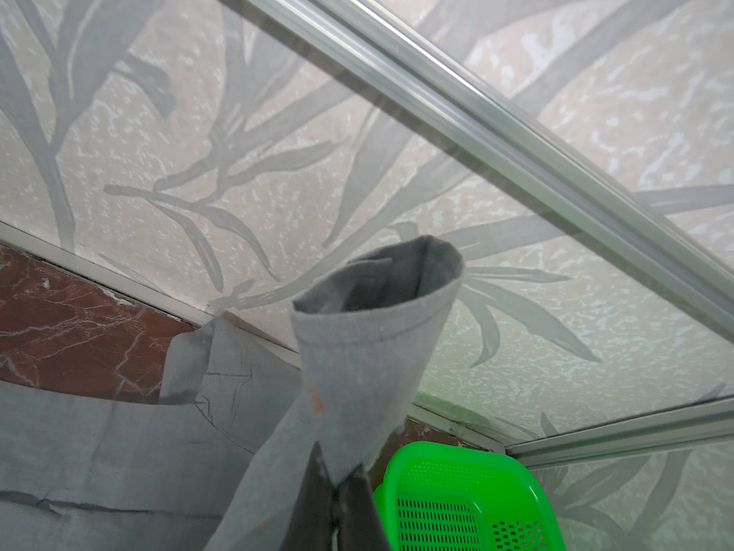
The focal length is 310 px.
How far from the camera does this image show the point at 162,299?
0.41 meters

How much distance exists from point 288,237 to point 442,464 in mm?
334

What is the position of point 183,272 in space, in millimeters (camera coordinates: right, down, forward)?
(-250, -3, 394)

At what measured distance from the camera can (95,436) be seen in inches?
11.59

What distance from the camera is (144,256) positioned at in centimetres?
38.0

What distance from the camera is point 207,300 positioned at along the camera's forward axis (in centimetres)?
42.9

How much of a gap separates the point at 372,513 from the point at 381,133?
241mm

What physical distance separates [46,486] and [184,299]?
23.5 cm

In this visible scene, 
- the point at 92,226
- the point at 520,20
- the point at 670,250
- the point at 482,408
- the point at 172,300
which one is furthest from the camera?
the point at 482,408

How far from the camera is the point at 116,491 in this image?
0.28m

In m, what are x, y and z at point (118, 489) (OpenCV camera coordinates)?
(-0.253, 0.204, 0.284)

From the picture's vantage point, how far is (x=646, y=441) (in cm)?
47.9

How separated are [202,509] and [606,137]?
1.582ft

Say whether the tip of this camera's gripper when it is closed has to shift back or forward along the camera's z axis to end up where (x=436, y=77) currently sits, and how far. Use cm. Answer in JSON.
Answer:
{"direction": "forward", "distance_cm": 10.3}

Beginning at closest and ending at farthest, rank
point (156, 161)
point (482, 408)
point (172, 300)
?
point (156, 161) < point (172, 300) < point (482, 408)

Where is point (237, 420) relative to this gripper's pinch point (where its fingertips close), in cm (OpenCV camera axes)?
(-14.5, 11.2, 26.4)

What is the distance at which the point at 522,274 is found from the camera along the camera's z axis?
340 mm

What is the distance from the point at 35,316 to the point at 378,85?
43.7cm

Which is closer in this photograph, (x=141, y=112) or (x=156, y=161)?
(x=141, y=112)

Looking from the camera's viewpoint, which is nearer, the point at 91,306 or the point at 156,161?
the point at 156,161

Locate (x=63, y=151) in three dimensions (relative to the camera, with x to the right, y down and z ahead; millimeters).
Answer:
(-311, -120, 282)

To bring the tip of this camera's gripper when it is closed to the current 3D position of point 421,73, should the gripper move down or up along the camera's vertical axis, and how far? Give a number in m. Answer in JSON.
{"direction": "up", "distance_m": 0.166}

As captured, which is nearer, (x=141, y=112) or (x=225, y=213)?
(x=141, y=112)

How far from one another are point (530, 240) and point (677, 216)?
10.1cm

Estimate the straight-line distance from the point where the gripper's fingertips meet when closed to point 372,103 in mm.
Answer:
225

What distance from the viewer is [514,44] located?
0.679 ft

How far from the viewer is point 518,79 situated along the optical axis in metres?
0.22
